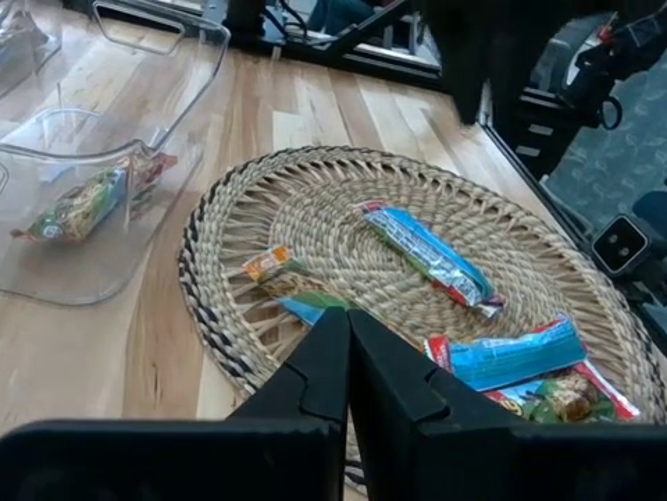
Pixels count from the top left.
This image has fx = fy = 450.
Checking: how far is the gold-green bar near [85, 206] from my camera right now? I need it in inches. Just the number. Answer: 11.3
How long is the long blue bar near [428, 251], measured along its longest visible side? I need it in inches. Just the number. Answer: 4.9
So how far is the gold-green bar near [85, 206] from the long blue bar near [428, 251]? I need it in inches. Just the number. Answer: 9.7
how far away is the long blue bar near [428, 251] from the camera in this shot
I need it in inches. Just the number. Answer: 13.7
